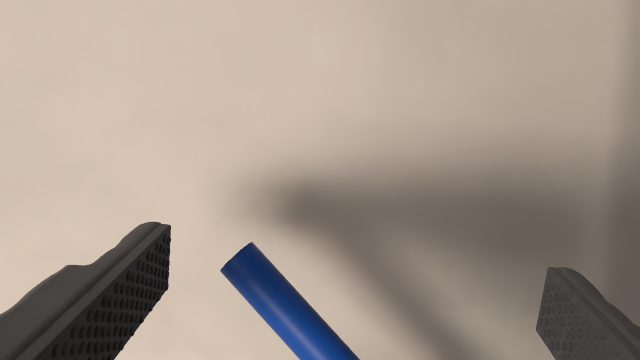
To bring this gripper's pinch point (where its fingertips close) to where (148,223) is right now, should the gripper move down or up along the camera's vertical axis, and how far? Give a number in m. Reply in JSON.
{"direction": "up", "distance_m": 0.019}

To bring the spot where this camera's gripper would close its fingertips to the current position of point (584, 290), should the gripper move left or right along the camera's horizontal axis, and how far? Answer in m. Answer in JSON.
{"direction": "right", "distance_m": 0.069}

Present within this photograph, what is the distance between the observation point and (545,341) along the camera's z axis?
196mm

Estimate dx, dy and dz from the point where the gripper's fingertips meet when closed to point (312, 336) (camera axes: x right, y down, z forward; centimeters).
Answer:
(-1.5, 2.1, 0.2)

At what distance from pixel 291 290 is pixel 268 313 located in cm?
1.1

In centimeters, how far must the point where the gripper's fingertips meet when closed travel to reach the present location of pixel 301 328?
2.6

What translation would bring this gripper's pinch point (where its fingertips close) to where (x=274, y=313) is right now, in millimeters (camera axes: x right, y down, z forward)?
(-28, 13, 3)

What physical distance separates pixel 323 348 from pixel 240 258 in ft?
0.14

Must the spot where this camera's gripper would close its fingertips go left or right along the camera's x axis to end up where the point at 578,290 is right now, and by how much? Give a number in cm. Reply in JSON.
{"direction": "right", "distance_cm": 6.7}

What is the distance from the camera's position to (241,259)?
211 mm

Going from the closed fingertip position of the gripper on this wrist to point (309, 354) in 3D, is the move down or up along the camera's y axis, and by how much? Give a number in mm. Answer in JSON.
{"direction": "down", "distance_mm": 27}

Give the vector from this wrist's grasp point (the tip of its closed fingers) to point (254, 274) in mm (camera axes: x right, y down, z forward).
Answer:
(-35, 0, 5)

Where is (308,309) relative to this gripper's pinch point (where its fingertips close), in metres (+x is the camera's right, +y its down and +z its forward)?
(-0.016, 0.013, 0.006)

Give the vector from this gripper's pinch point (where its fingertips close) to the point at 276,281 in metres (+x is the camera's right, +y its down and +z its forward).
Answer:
(-0.027, 0.003, 0.006)

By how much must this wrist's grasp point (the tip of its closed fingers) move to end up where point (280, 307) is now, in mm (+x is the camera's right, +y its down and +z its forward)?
(-26, 11, 3)

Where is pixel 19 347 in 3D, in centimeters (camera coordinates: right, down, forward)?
(-5.9, 3.3, 11.6)

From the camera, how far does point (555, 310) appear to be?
19.0cm

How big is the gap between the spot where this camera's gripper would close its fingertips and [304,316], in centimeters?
2.3

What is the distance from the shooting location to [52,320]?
0.421 feet
